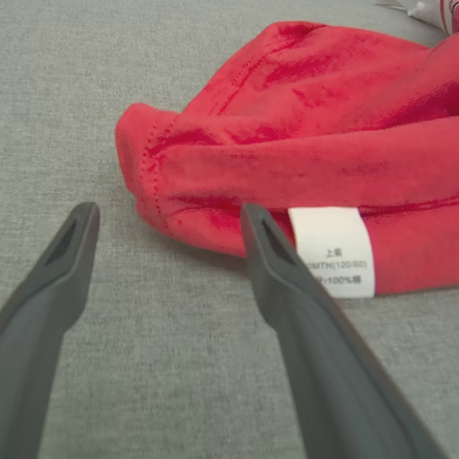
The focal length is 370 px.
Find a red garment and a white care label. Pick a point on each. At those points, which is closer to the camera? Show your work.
Red garment: at (443, 137), depth: about 14.4 cm
White care label: at (331, 236), depth: about 12.3 cm
Comparison: 12.3 < 14.4
Closer: white care label
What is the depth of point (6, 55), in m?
0.21
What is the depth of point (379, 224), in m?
0.14
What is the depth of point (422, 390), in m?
0.12
